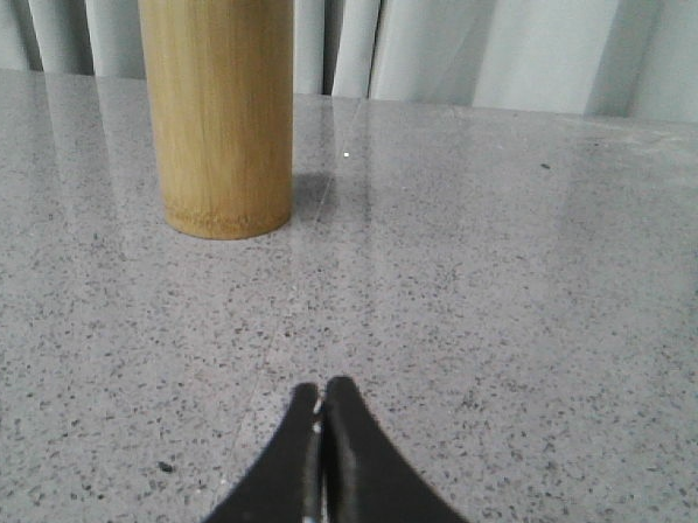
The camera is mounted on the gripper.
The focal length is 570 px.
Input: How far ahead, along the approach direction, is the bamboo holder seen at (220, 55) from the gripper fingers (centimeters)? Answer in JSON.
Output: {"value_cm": 19.6}
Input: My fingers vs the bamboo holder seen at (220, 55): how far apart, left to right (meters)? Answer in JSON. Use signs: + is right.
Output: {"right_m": -0.053}
